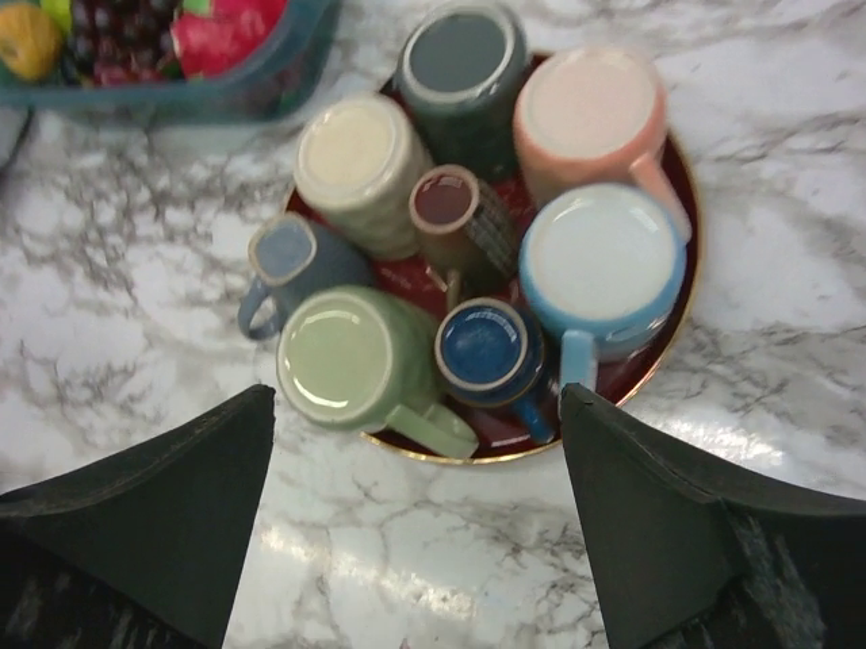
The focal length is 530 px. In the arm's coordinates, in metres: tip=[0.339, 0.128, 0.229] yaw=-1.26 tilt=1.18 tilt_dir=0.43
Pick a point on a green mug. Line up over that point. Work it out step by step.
Green mug: pixel (356, 365)
Going straight down, the gripper lands at: (518, 444)
Error right in the picture ≈ -0.073 m
Error up in the picture ≈ 0.039 m
Picture right, in the arm's axes = (cos(yaw), sin(yaw)) = (cos(-1.26), sin(-1.26)) = (0.306, -0.952)
Picture up, in the arm's axes = (-sin(yaw), cos(yaw)) = (0.952, 0.306)
Move = error right × picture right + error up × picture up = -0.073 × (0.306, -0.952) + 0.039 × (0.952, 0.306) = (0.015, 0.081) m
Goal = tip + move = (0.339, 0.128) + (0.015, 0.081) = (0.354, 0.209) m
Distance to move = √(0.015² + 0.081²) = 0.082 m
Lined up to begin with (within 0.02 m)? 0.082 ≥ 0.02, so no
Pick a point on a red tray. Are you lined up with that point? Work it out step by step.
Red tray: pixel (403, 277)
Going straight down, the gripper lands at: (518, 444)
Error right in the picture ≈ -0.080 m
Error up in the picture ≈ 0.126 m
Picture right, in the arm's axes = (cos(yaw), sin(yaw)) = (cos(-1.26), sin(-1.26)) = (0.306, -0.952)
Picture up, in the arm's axes = (-sin(yaw), cos(yaw)) = (0.952, 0.306)
Move = error right × picture right + error up × picture up = -0.080 × (0.306, -0.952) + 0.126 × (0.952, 0.306) = (0.095, 0.115) m
Goal = tip + move = (0.339, 0.128) + (0.095, 0.115) = (0.434, 0.243) m
Distance to move = √(0.095² + 0.115²) = 0.149 m
Lined up (within 0.02 m)? 0.149 ≥ 0.02, so no
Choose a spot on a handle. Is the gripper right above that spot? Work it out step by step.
Handle: pixel (647, 172)
Going straight down, the gripper lands at: (518, 444)
Error right in the picture ≈ 0.088 m
Error up in the picture ≈ 0.136 m
Picture right, in the arm's axes = (cos(yaw), sin(yaw)) = (cos(-1.26), sin(-1.26)) = (0.306, -0.952)
Picture up, in the arm's axes = (-sin(yaw), cos(yaw)) = (0.952, 0.306)
Move = error right × picture right + error up × picture up = 0.088 × (0.306, -0.952) + 0.136 × (0.952, 0.306) = (0.156, -0.042) m
Goal = tip + move = (0.339, 0.128) + (0.156, -0.042) = (0.495, 0.086) m
Distance to move = √(0.156² + (-0.042)²) = 0.162 m
Lined up (within 0.02 m)? 0.162 ≥ 0.02, so no
